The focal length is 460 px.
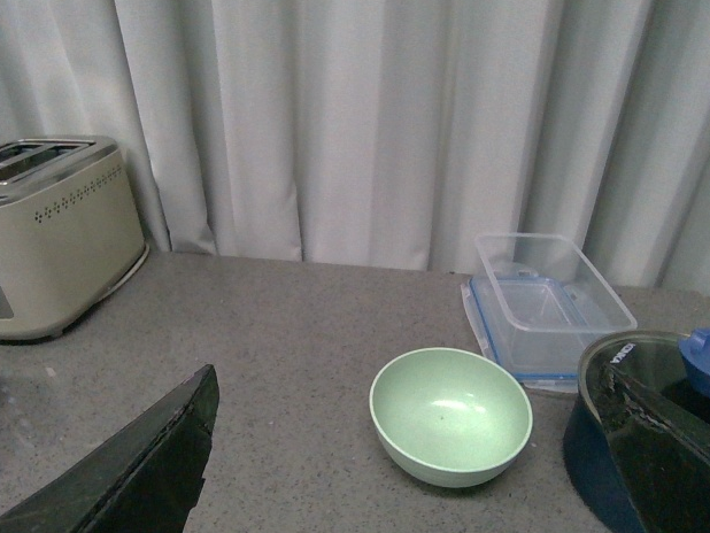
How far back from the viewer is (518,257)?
0.634 meters

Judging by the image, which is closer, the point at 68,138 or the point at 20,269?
the point at 20,269

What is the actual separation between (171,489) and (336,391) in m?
0.402

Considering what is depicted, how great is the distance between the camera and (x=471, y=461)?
0.387m

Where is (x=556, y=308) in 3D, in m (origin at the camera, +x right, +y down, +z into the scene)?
(0.263, 0.055, 0.592)

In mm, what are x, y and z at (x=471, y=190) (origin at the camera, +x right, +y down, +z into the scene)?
(157, -103, 615)

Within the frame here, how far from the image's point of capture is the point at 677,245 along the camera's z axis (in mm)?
627

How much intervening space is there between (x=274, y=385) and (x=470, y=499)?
0.221 metres

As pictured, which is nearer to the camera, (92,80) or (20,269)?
(20,269)

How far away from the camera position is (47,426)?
43.6 cm

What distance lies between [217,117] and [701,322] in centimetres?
68.7

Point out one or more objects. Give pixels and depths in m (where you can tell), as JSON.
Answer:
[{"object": "empty green bowl", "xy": [452, 416], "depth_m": 0.429}, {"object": "dark blue jug", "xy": [594, 479]}, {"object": "clear plastic box", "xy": [543, 303]}]

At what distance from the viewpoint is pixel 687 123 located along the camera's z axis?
530 mm

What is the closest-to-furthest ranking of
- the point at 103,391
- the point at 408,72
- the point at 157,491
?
the point at 157,491 < the point at 103,391 < the point at 408,72

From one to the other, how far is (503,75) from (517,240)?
21.3cm

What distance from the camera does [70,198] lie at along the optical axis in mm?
538

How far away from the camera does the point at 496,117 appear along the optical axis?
563mm

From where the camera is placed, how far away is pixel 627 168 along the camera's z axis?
1.946 feet
